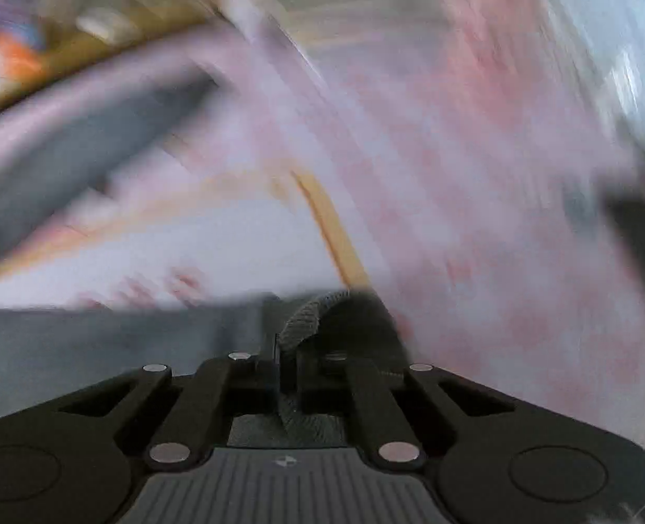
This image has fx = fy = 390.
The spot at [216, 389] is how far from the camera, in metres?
Its depth is about 0.077m.
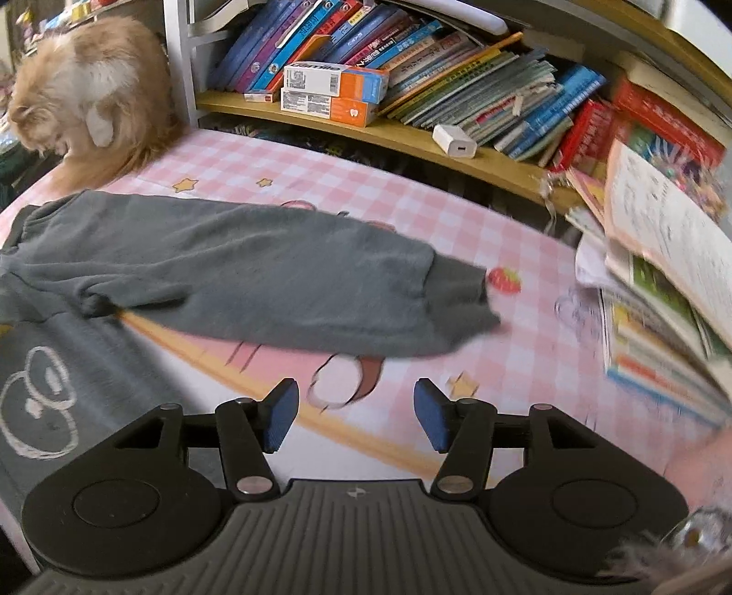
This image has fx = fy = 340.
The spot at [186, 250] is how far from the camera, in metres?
Its depth is about 0.302m.
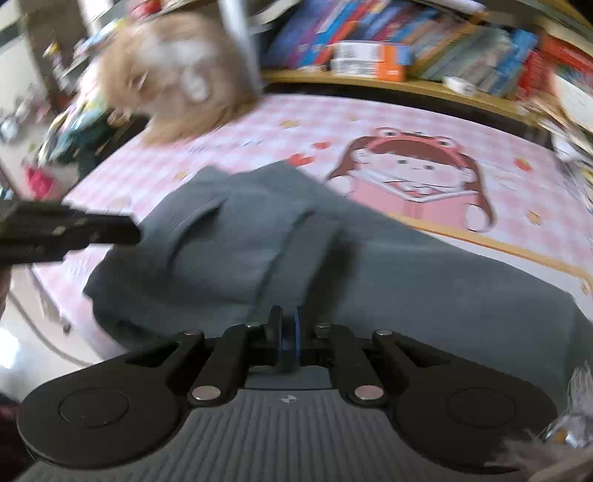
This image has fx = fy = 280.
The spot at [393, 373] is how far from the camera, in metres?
Its depth is about 0.066m.
